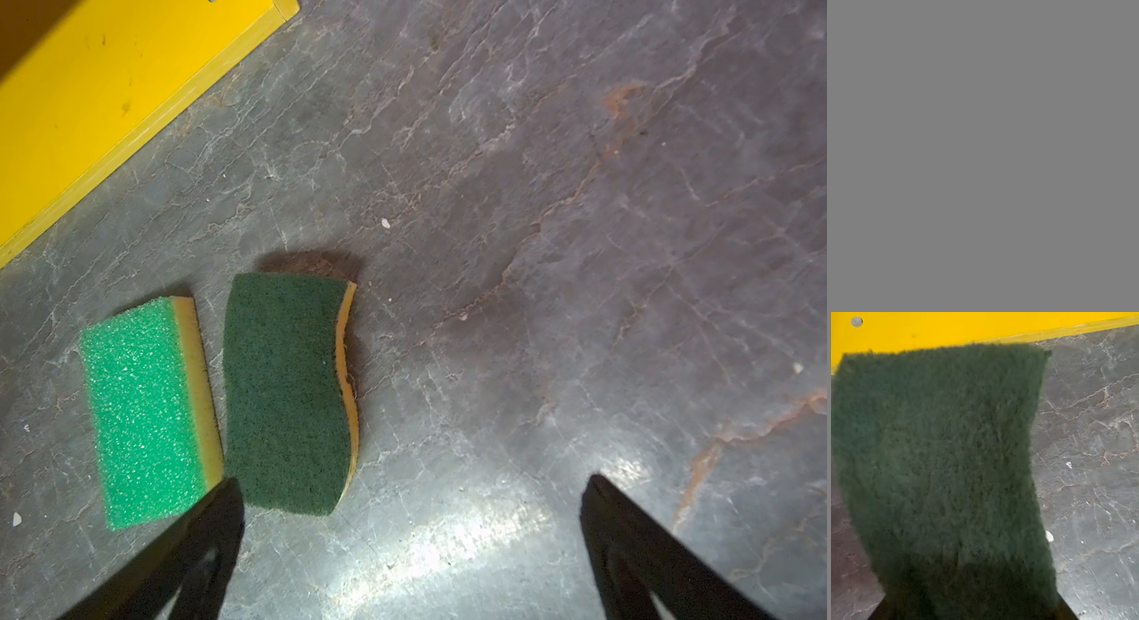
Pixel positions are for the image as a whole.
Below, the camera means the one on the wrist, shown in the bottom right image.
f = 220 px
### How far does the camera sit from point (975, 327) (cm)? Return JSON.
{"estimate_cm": 20.0}

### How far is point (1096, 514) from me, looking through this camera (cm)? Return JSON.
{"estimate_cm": 19.2}

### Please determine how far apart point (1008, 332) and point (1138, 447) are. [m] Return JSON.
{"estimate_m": 0.149}

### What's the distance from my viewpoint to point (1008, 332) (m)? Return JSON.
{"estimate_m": 0.203}

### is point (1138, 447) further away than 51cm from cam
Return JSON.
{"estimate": false}

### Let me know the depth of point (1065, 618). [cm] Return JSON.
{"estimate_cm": 7.3}

